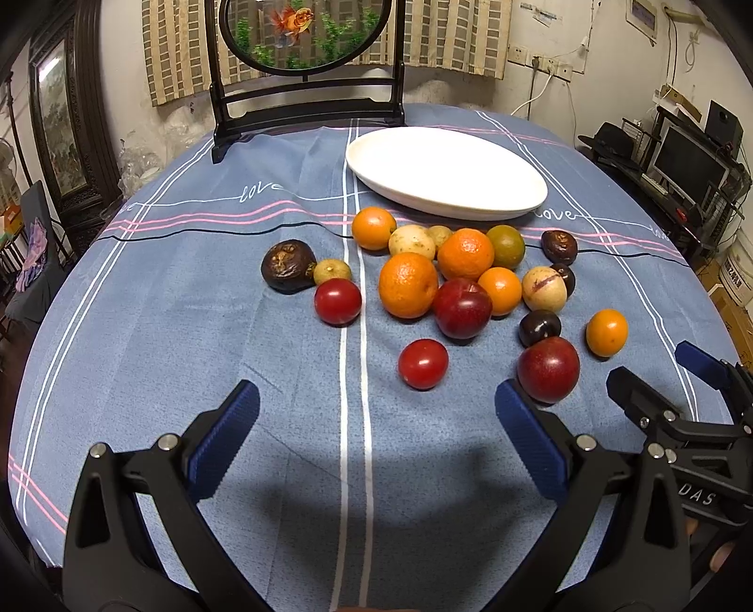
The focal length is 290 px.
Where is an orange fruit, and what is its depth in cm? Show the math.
Pixel: (409, 279)
Opposite edges: (397, 317), (418, 254)
Span in the image = sqrt((418 - 397)^2 + (317 - 254)^2) = 66 px
True span: about 4.4 cm
Depth = focal length * true span / span in the image = 290 * 4.4 / 66 = 19.3 cm
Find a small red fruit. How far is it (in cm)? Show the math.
Pixel: (422, 362)
Opposite edges: (411, 386), (434, 340)
Span in the image = sqrt((434 - 411)^2 + (386 - 340)^2) = 51 px
True span: about 3.0 cm
Depth = focal length * true span / span in the image = 290 * 3.0 / 51 = 17.1 cm
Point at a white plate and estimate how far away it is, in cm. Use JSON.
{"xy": [445, 173], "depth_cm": 34.9}
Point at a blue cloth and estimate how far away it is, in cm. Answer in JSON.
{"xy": [150, 332], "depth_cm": 18.5}
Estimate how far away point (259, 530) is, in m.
0.107
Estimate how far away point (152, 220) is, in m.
0.286
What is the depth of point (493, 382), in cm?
16.9
